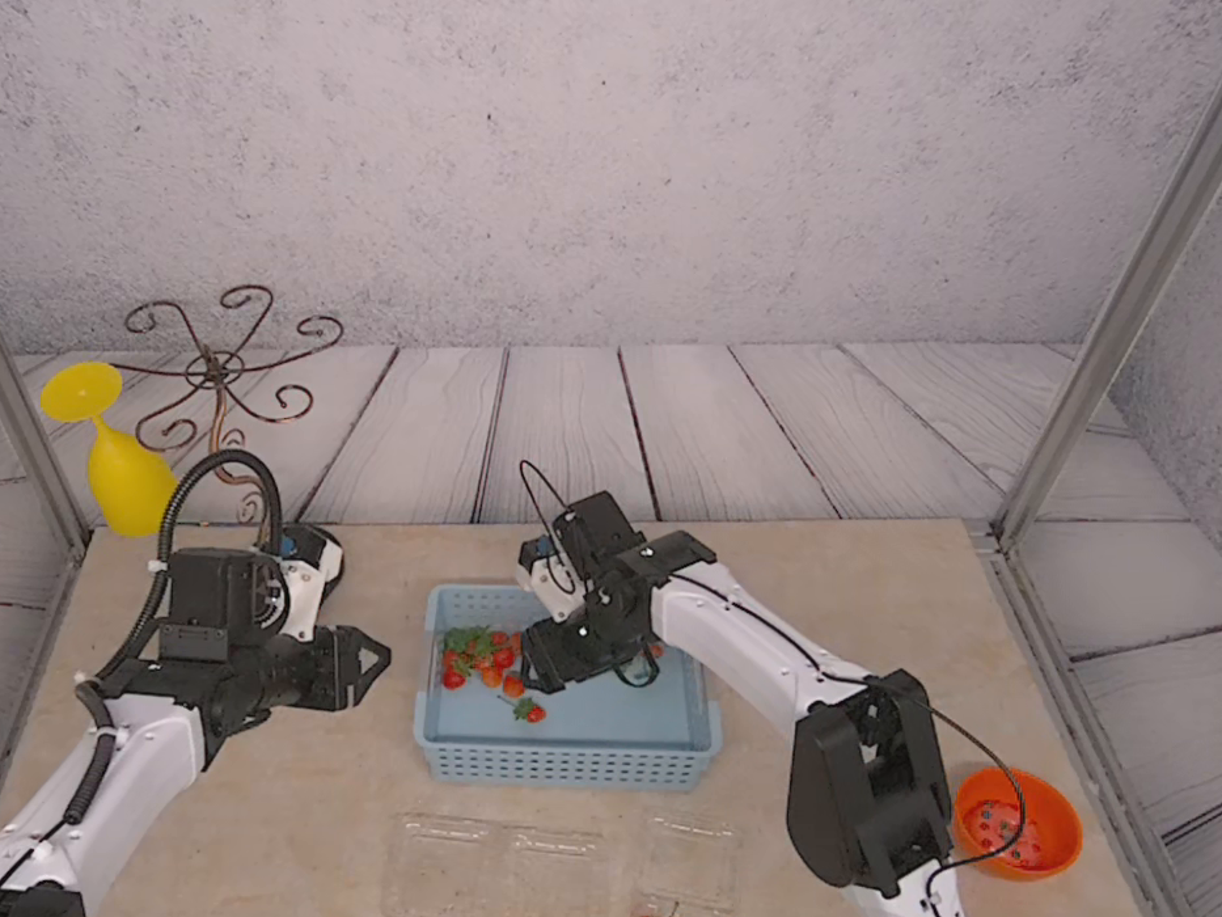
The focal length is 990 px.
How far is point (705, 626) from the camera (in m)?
0.729
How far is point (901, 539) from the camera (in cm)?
123.6
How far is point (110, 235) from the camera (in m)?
0.974
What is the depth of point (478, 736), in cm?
106.4
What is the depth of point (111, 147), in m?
0.918
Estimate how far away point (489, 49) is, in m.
0.855
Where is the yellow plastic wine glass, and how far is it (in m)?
(122, 474), 0.954 m
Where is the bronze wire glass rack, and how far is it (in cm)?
(220, 372), 93.9 cm
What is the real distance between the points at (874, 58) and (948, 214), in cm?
18.3
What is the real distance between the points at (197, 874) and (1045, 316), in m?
1.042
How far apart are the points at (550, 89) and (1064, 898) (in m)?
0.875
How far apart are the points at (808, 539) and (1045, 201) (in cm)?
44.0
